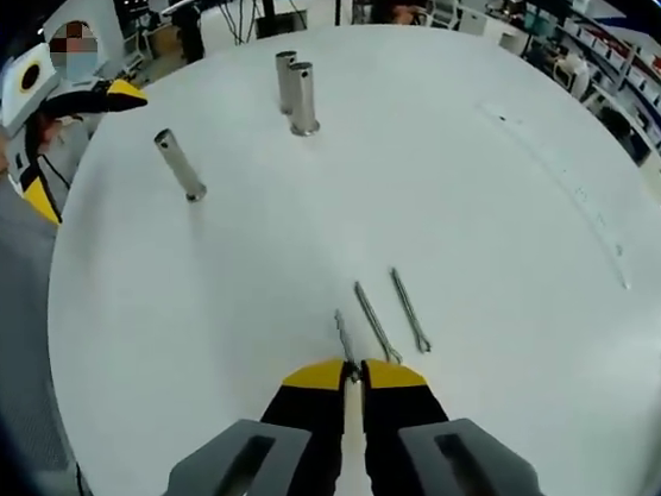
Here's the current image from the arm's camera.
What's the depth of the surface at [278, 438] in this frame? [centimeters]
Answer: 5.0 centimeters or so.
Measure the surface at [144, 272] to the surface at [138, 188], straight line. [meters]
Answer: About 0.101 meters.
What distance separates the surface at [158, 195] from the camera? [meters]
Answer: 0.181 meters.
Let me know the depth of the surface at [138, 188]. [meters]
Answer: That's 0.188 meters.
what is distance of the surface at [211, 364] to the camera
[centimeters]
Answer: 12.0 centimeters.
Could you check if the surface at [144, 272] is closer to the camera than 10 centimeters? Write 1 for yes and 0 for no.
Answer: 0
